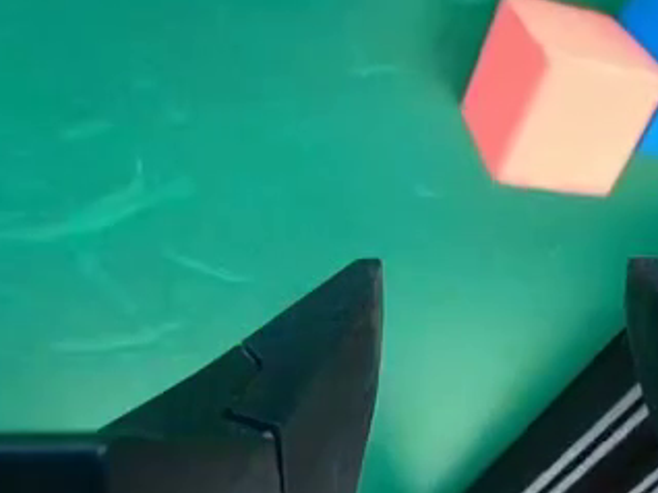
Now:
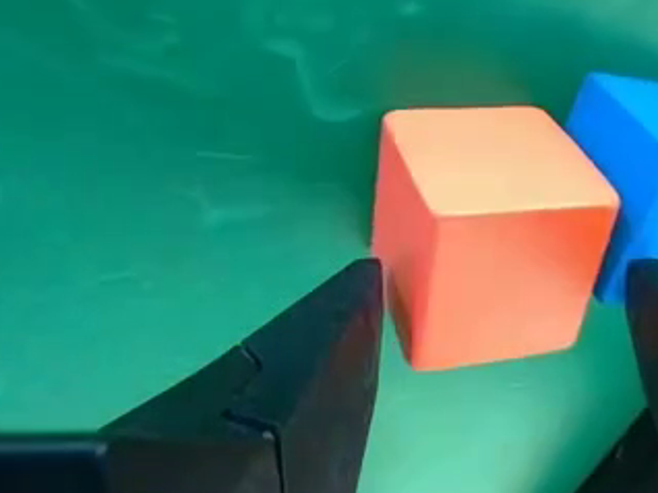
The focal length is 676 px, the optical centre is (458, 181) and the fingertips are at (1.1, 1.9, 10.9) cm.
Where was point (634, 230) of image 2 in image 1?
out of view
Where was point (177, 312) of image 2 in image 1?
[326, 142]
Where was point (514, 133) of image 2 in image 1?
[588, 22]
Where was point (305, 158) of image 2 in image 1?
[435, 30]
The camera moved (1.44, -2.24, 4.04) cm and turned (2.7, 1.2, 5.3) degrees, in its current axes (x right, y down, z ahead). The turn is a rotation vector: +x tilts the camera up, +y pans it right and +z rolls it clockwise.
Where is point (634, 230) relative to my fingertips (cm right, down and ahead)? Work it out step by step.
Same point in image 1: out of view, so can't triangulate
Depth by eye ≈ 10.1 cm
Right of the camera = (x - centre x) × depth / focal length = (634 - 458) × 10.1 / 676 = 2.6 cm
Down from the camera = (y - centre y) × depth / focal length = (230 - 181) × 10.1 / 676 = 0.7 cm
From the fingertips = (right, down, depth) - fingertips = (2.6, 0.7, 10.1) - (1.1, 1.9, 10.9) = (1.5, -1.2, -0.8) cm
Is that point where the fingertips would close? maybe
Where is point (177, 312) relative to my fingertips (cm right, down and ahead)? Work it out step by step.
Same point in image 1: (326, 142)
Lens distortion: small
Corrected for the turn = (326, 142) rotated by (-2.7, -1.2, -5.3) degrees = (310, 187)
Shift in x = 310 - 177 = 133 px
Pixels from centre = 310 - 458 = -148 px
Depth = (focal length × move right - pixels from centre × move ahead) / shift = (676 × 1.44 - (-148) × 4.04) / 133 = (973.44 - (-597.92)) / 133 = 1571.36 / 133 = 11.8 cm
Right of the camera = (x - centre x) × depth / focal length = (177 - 458) × 11.8 / 676 = -4.9 cm
Down from the camera = (y - centre y) × depth / focal length = (312 - 181) × 11.8 / 676 = 2.3 cm
From the fingertips = (right, down, depth) - fingertips = (-4.9, 2.3, 11.8) - (1.1, 1.9, 10.9) = (-6.0, 0.4, 0.9) cm
Is that point where the fingertips would close? no
